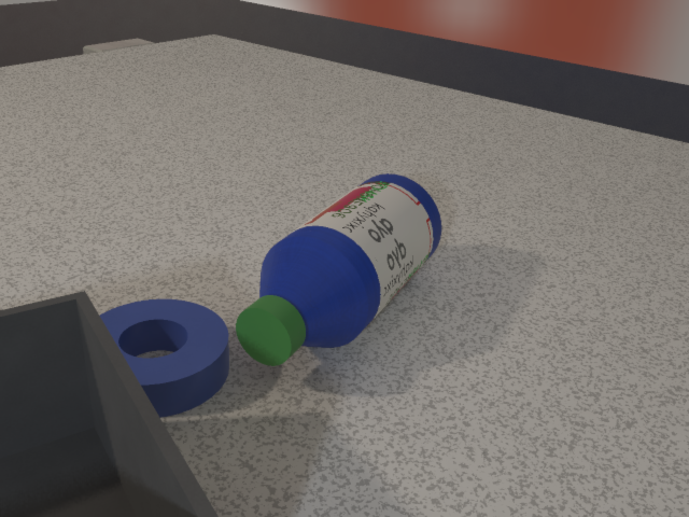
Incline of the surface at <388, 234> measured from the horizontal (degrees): 43°
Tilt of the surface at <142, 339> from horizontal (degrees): 90°
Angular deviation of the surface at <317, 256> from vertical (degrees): 56°
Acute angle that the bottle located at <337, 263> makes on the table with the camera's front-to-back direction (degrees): 26°
